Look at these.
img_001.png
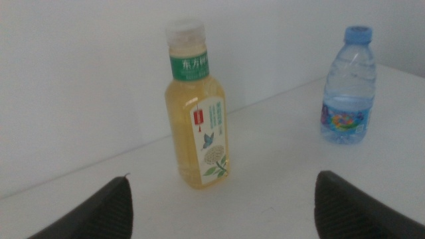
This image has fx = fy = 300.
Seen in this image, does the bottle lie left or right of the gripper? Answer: right
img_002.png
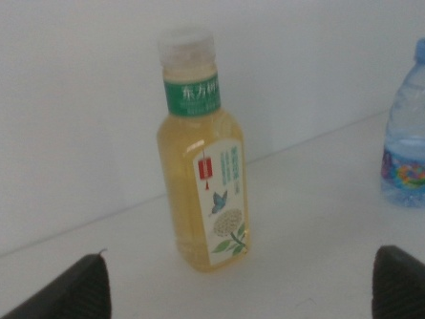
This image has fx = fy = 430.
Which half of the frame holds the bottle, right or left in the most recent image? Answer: right
